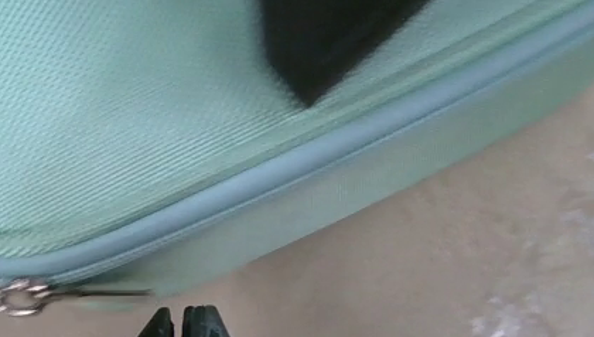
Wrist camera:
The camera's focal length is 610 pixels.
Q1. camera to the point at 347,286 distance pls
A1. 8.1 in

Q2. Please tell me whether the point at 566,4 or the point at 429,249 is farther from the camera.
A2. The point at 429,249

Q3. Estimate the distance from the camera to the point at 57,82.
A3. 4.8 in

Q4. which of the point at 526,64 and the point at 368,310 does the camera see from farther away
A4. The point at 368,310

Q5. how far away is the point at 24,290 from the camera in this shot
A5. 4.8 in

